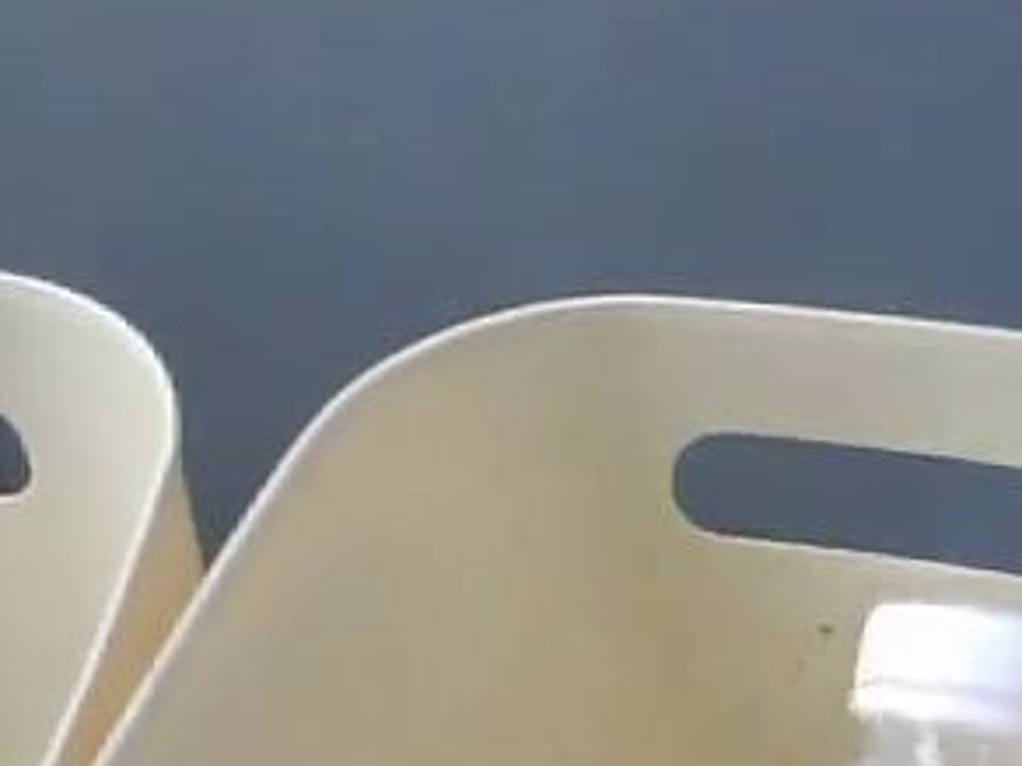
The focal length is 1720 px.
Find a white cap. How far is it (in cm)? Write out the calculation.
Position in the image: (981, 669)
Opposite edges: (972, 726), (987, 611)
Apparent size = sqrt((987 - 972)^2 + (726 - 611)^2) = 116 px
Real size ≈ 2.1 cm
Distance from the camera = focal length * real size / apparent size = 1720 * 2.1 / 116 = 31.1 cm
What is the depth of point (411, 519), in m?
0.291
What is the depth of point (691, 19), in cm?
59.9
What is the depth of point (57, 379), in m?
0.308
